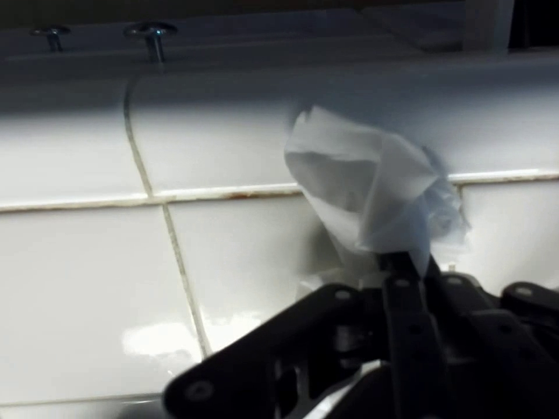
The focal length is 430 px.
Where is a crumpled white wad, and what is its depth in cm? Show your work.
Pixel: (361, 192)
Opposite edges: (286, 165), (464, 227)
Size in the image = √((464 − 286)² + (227 − 165)²) = 188 px
True size ≈ 7.0 cm
Depth = focal length × true size / size in the image = 430 × 7.0 / 188 = 16.0 cm
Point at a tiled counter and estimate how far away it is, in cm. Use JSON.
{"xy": [64, 284], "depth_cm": 17.6}
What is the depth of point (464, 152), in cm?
15.2
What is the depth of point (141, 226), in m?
0.164
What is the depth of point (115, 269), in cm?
17.3
